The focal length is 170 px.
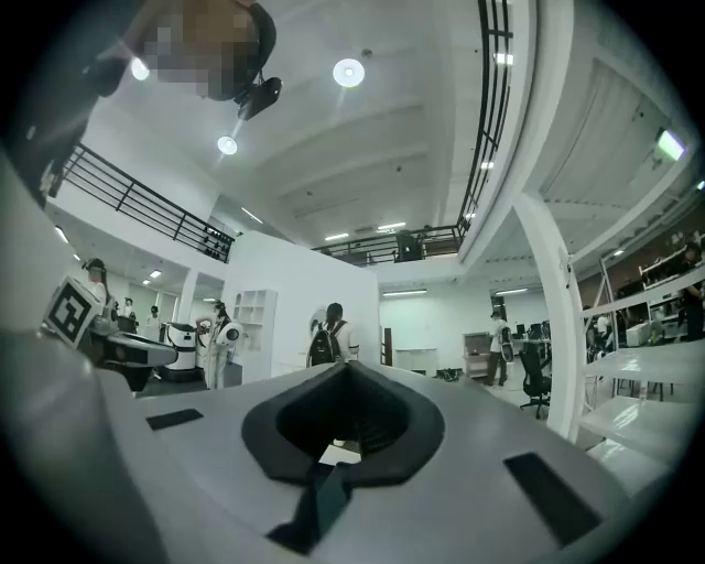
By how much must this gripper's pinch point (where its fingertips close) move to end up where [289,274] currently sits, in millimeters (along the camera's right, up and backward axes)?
(-1122, 131, -2883)

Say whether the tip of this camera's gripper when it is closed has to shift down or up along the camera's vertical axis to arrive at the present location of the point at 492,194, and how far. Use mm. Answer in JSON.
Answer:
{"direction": "up", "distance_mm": 1074}

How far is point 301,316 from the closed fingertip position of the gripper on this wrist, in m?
2.715

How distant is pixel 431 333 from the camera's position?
4.075 m

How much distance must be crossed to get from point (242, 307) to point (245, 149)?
4.773 m

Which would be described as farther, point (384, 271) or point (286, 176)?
point (286, 176)

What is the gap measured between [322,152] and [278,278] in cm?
398.2

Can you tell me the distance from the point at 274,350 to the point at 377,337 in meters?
1.789

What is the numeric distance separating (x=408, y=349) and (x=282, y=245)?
3.921 meters

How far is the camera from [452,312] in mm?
4041

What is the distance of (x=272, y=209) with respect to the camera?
585.5cm

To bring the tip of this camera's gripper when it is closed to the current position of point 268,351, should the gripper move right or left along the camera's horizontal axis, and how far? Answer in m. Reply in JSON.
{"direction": "left", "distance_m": 1.406}

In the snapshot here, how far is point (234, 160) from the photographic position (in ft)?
13.442

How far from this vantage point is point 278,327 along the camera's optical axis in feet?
8.968

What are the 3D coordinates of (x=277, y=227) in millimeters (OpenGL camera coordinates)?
(-2847, 2017, -6056)

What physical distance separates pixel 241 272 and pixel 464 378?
5763 mm

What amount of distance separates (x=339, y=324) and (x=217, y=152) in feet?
20.545

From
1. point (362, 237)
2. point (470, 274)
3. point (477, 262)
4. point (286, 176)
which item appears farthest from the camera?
point (362, 237)

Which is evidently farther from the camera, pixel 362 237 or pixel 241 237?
pixel 362 237

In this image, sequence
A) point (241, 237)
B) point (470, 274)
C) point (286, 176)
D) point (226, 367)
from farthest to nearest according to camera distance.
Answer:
point (286, 176), point (241, 237), point (470, 274), point (226, 367)

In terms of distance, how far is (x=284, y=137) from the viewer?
12.082ft

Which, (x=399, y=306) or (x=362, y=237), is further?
(x=362, y=237)

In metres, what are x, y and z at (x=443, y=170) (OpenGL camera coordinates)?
(2.415, 2.816, -3.522)

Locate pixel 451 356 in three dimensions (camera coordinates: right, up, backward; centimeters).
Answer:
(262.4, -201.0, -370.6)

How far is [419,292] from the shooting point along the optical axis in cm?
439.9

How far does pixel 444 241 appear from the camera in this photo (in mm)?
3769

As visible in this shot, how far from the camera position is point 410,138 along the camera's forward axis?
11.958 ft
